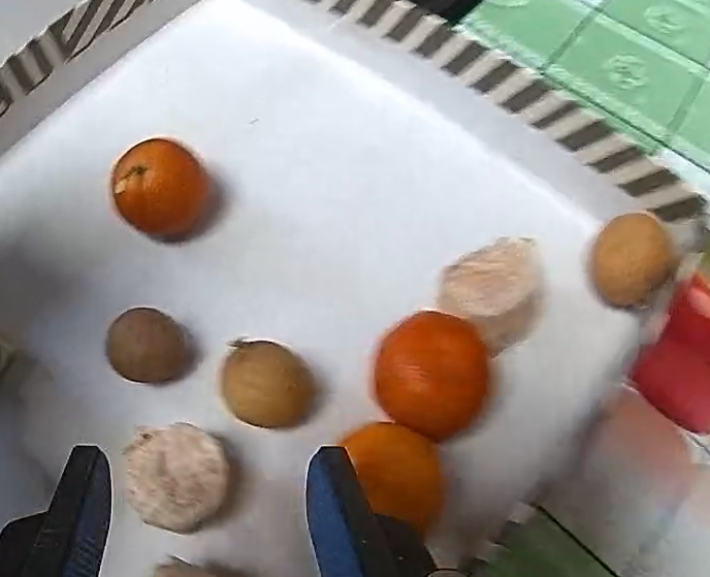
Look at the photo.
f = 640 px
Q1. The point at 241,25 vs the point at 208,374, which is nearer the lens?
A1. The point at 208,374.

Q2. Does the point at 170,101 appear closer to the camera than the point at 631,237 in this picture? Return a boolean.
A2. False

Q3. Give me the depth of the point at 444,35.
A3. 20 cm.

